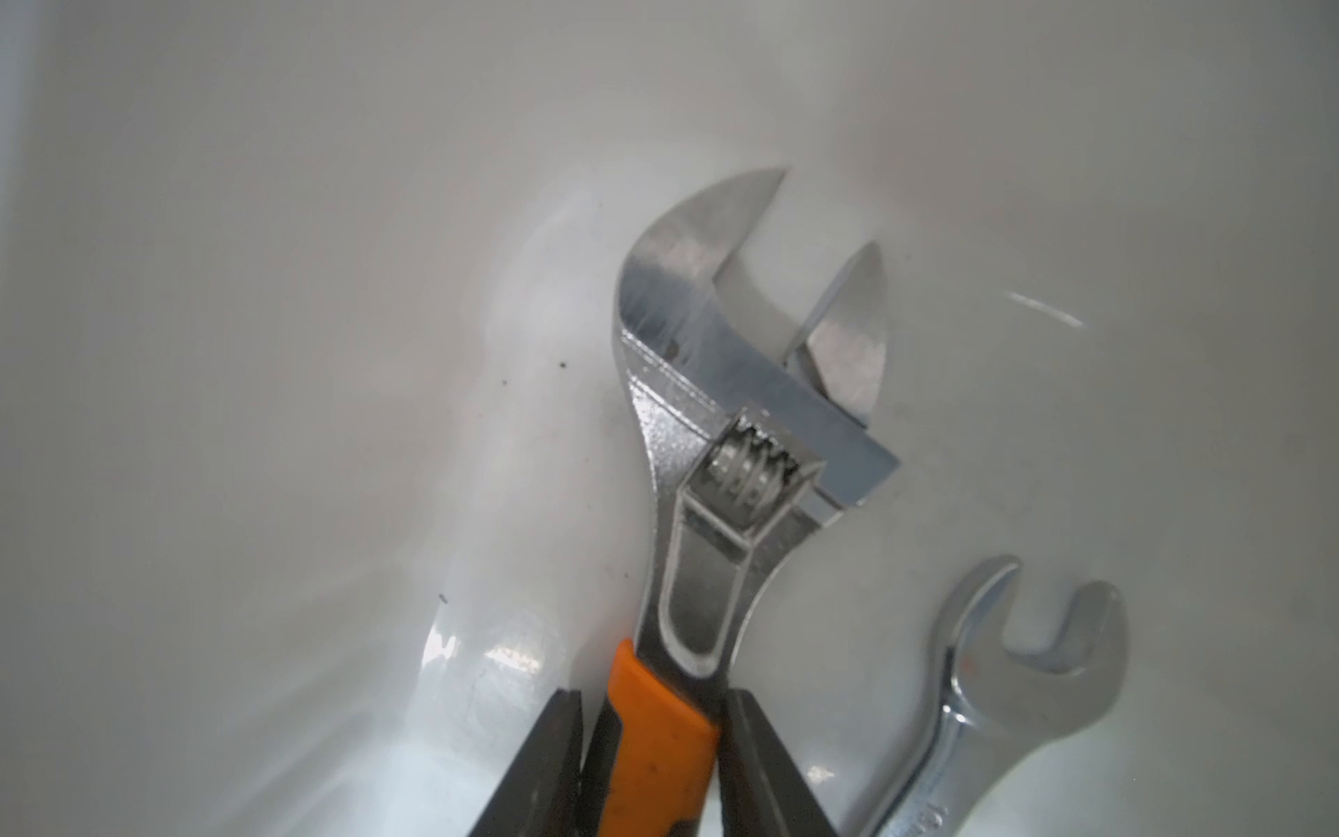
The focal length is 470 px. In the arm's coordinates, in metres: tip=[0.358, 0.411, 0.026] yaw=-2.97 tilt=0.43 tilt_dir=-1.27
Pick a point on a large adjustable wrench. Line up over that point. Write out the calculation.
Large adjustable wrench: at (764, 455)
Where the gripper would land: (658, 700)
Gap right in the picture ≈ 0.019 m
Gap up in the picture ≈ 0.047 m
Picture right, in the arm's axes = (cos(yaw), sin(yaw)) = (cos(-2.97), sin(-2.97)) = (-0.985, -0.171)
Picture up, in the arm's axes = (-sin(yaw), cos(yaw)) = (0.171, -0.985)
Move = gap right * picture right + gap up * picture up = 0.019 * (-0.985, -0.171) + 0.047 * (0.171, -0.985) = (-0.011, -0.050) m
New position = tip + move = (0.358, 0.411) + (-0.011, -0.050) = (0.347, 0.361) m
Distance to move = sqrt((-0.011)^2 + (-0.050)^2) = 0.051 m
Lined up to begin with (within 0.02 m)? 0.051 >= 0.02, so no
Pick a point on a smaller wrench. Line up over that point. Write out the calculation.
Smaller wrench: at (1011, 702)
Where the gripper would land: (658, 700)
Gap right in the picture ≈ 0.073 m
Gap up in the picture ≈ -0.001 m
Picture right, in the arm's axes = (cos(yaw), sin(yaw)) = (cos(-2.97), sin(-2.97)) = (-0.985, -0.171)
Picture up, in the arm's axes = (-sin(yaw), cos(yaw)) = (0.171, -0.985)
Move = gap right * picture right + gap up * picture up = 0.073 * (-0.985, -0.171) + (-0.001) * (0.171, -0.985) = (-0.072, -0.011) m
New position = tip + move = (0.358, 0.411) + (-0.072, -0.011) = (0.286, 0.400) m
Distance to move = sqrt((-0.072)^2 + (-0.011)^2) = 0.073 m
Lined up to begin with (within 0.02 m)? 0.073 >= 0.02, so no
